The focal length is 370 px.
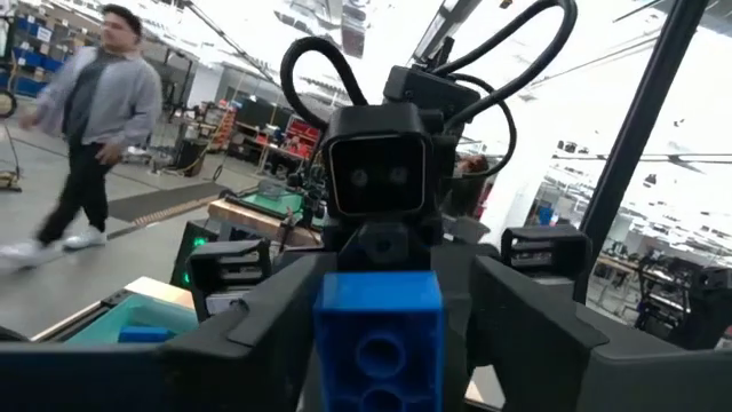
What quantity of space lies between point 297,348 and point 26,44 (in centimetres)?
693.3

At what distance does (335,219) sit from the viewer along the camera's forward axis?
0.174 meters

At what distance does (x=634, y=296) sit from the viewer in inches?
192.34

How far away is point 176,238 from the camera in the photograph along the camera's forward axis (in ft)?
11.029

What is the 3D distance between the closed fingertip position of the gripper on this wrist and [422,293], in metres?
0.017

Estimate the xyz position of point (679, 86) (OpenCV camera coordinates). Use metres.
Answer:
(2.997, -1.182, 3.527)

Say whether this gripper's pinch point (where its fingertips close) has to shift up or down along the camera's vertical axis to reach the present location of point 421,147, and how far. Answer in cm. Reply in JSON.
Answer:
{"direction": "up", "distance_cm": 4.6}

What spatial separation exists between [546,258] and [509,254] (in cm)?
1.7

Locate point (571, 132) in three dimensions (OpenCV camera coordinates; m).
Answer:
(2.655, -1.009, 4.820)

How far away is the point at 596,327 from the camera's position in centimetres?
6.5

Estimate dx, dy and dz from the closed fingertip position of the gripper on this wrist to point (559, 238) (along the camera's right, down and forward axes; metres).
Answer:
(0.075, -0.006, 0.054)

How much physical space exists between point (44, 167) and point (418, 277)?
16.932 feet

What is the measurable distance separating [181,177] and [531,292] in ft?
19.736

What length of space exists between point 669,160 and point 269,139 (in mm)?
5321

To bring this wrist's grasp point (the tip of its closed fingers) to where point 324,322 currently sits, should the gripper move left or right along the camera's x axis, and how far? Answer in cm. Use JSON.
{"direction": "left", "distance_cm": 2.1}

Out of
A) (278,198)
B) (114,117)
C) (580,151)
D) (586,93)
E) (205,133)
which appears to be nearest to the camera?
(278,198)

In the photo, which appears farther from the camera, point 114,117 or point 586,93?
point 586,93

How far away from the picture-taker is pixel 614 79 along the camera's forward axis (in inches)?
155.22

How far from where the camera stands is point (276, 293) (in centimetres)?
7.8

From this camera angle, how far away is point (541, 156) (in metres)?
4.883

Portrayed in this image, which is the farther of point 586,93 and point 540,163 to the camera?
point 540,163

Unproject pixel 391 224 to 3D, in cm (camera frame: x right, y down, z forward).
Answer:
(1.1, 0.7, 17.0)

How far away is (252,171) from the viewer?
6.221m

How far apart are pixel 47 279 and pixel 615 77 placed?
5.171 m

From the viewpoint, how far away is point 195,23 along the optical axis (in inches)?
218.73

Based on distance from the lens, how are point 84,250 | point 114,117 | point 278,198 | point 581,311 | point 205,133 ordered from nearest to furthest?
point 581,311, point 278,198, point 114,117, point 84,250, point 205,133

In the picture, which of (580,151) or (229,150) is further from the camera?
(229,150)
